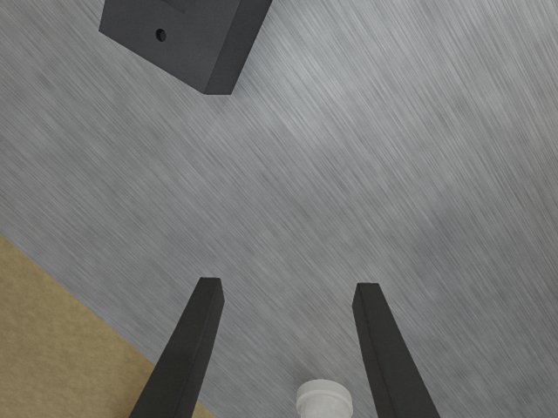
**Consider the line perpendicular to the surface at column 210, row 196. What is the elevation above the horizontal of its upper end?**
90°

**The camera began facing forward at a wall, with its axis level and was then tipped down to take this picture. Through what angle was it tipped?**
66°

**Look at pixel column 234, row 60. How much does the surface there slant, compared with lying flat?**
90°

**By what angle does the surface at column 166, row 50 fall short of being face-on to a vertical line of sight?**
0°

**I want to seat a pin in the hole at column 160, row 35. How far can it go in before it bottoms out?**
0.007 m

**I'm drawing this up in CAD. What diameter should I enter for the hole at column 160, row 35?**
0.009 m

